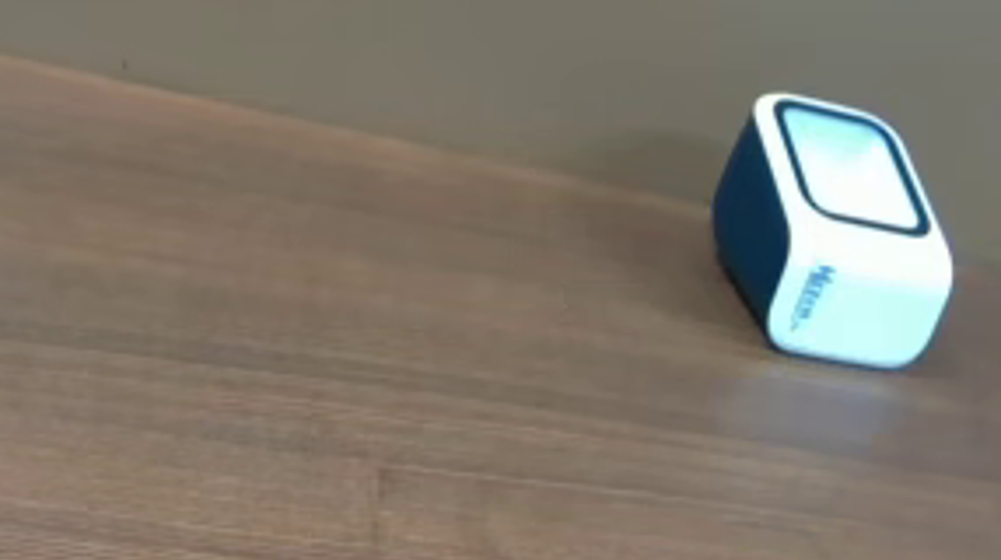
### Is the small box's width under 7 centimeters?
No

### Let me know the depth of the small box.
52.3 centimeters

